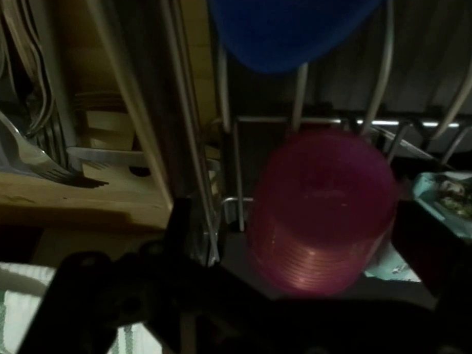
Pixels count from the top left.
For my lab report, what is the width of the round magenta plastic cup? 5.8 cm
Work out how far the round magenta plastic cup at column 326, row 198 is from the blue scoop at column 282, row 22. 7.5 cm
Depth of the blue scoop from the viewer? 11.7 cm
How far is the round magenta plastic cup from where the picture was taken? 15.7 cm
